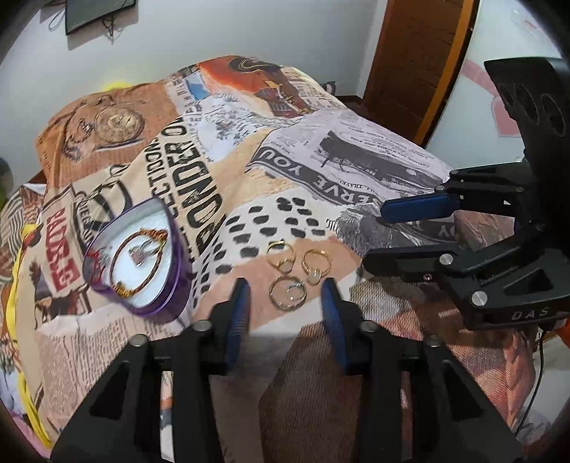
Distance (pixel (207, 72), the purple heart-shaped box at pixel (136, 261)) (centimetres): 65.3
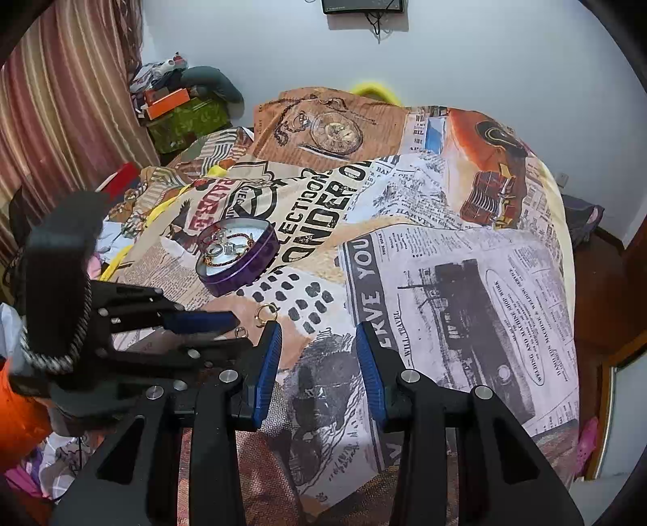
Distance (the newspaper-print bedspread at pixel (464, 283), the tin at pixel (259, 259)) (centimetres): 21.7
